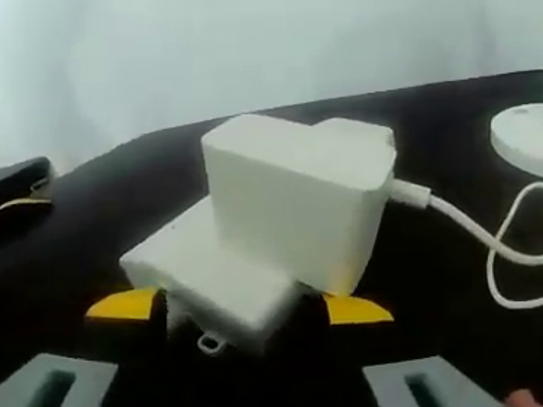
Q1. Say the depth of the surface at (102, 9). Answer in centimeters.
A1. 59.3 cm

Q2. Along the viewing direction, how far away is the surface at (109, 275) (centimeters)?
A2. 17.6 cm

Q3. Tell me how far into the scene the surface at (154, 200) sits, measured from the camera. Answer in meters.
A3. 0.277 m

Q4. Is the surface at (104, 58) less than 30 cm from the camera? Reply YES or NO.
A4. NO

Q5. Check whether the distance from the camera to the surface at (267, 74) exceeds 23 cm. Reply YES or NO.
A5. YES

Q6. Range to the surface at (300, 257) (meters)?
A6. 0.103 m

